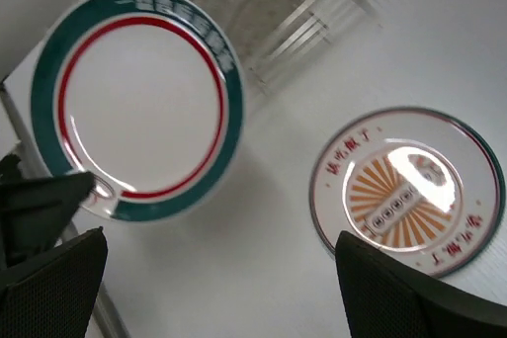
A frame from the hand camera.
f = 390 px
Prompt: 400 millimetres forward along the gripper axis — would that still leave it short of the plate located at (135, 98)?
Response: No

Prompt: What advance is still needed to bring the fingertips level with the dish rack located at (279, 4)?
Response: 360 millimetres

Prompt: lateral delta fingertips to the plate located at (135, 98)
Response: 85 millimetres left

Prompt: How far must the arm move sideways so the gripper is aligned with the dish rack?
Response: 52 millimetres right

